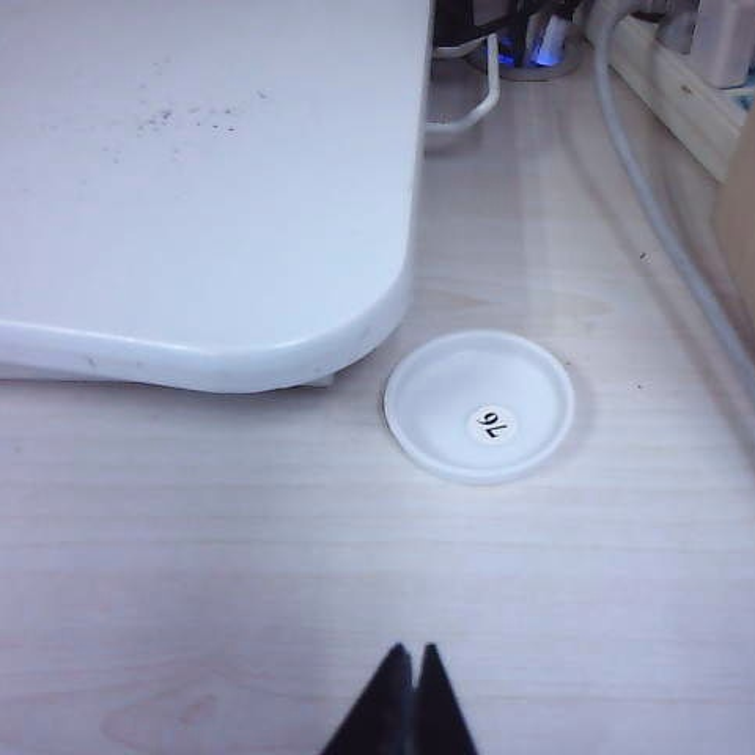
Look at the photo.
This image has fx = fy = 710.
Verify: width of the white lid > 41 millimetres?
Answer: Yes
How far off is the tabletop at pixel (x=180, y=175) from whoever took this picture? Roughly is fine. Write numbers in words.
Answer: Two hundred fifty-seven millimetres
Please tell me the depth of the white lid as seen from the camera. Roughly is fine. Write numbers in words.
Answer: Two hundred seventy millimetres
Q: distance between the tabletop and the white lid at pixel (x=480, y=403)? Roughly is fine. Write numbers in words.
Answer: One hundred thirty-six millimetres
